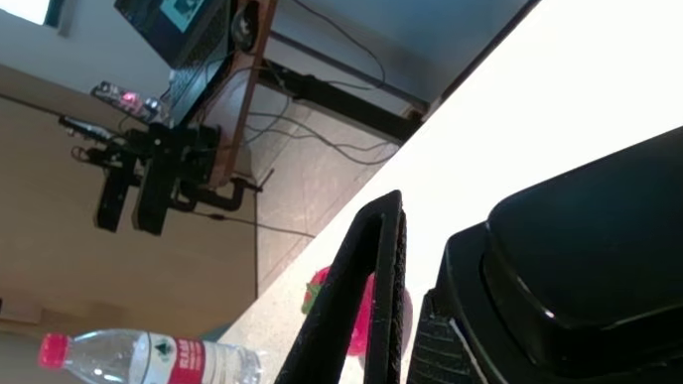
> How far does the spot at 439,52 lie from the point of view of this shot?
1.97 m.
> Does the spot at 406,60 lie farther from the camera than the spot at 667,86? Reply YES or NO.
YES.
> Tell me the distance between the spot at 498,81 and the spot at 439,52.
1.53 m.
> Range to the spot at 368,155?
2.14 m.
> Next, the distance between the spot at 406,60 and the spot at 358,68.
0.15 m.
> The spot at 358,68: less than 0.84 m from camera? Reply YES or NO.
NO.
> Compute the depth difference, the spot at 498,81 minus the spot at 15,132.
-2.38 m.
